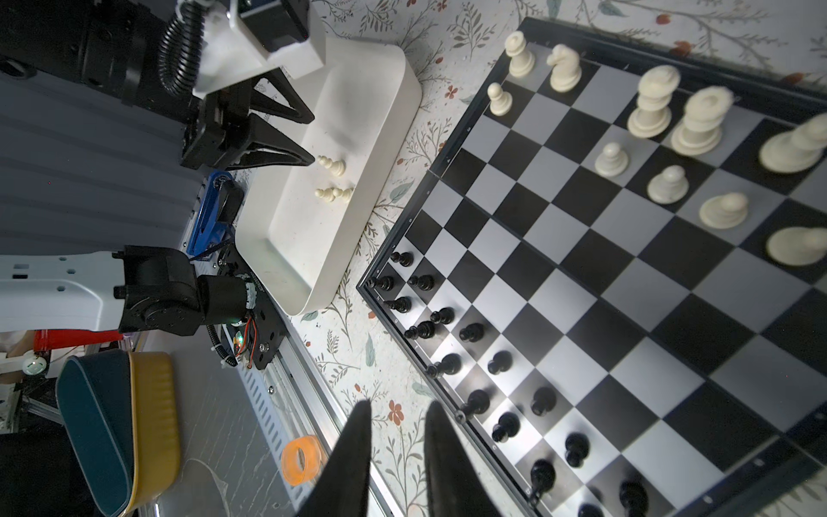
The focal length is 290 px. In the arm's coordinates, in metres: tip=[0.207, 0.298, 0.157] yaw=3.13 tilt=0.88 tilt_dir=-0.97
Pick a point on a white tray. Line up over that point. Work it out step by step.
White tray: at (297, 234)
Going straight down, the gripper lands at: (495, 370)
Error right in the picture ≈ -0.260 m
Error up in the picture ≈ 0.133 m
Picture right, in the arm's axes = (cos(yaw), sin(yaw)) = (cos(3.13), sin(3.13)) = (-1.000, 0.012)
Picture up, in the arm's axes = (-sin(yaw), cos(yaw)) = (-0.012, -1.000)
Move = error right × picture right + error up × picture up = -0.260 × (-1.000, 0.012) + 0.133 × (-0.012, -1.000) = (0.258, -0.136) m
New position = tip + move = (0.207, 0.298) + (0.258, -0.136) = (0.465, 0.162) m
Distance to move = √(0.258² + (-0.136)²) = 0.292 m
Lined up before the move (within 0.02 m)? 0.292 ≥ 0.02, so no
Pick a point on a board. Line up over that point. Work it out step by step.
Board: at (644, 311)
Going straight down, the gripper lands at: (495, 370)
Error right in the picture ≈ 0.078 m
Error up in the picture ≈ 0.033 m
Picture right, in the arm's axes = (cos(yaw), sin(yaw)) = (cos(3.13), sin(3.13)) = (-1.000, 0.012)
Picture up, in the arm's axes = (-sin(yaw), cos(yaw)) = (-0.012, -1.000)
Move = error right × picture right + error up × picture up = 0.078 × (-1.000, 0.012) + 0.033 × (-0.012, -1.000) = (-0.078, -0.032) m
New position = tip + move = (0.207, 0.298) + (-0.078, -0.032) = (0.129, 0.266) m
Distance to move = √((-0.078)² + (-0.032)²) = 0.084 m
Lined up before the move (within 0.02 m)? 0.084 ≥ 0.02, so no
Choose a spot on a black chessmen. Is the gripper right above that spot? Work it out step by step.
Black chessmen: at (575, 442)
Going straight down, the gripper lands at: (495, 370)
Error right in the picture ≈ 0.037 m
Error up in the picture ≈ -0.036 m
Picture right, in the arm's axes = (cos(yaw), sin(yaw)) = (cos(3.13), sin(3.13)) = (-1.000, 0.012)
Picture up, in the arm's axes = (-sin(yaw), cos(yaw)) = (-0.012, -1.000)
Move = error right × picture right + error up × picture up = 0.037 × (-1.000, 0.012) + (-0.036) × (-0.012, -1.000) = (-0.037, 0.036) m
New position = tip + move = (0.207, 0.298) + (-0.037, 0.036) = (0.170, 0.334) m
Distance to move = √((-0.037)² + 0.036²) = 0.052 m
Lined up (within 0.02 m)? 0.052 ≥ 0.02, so no
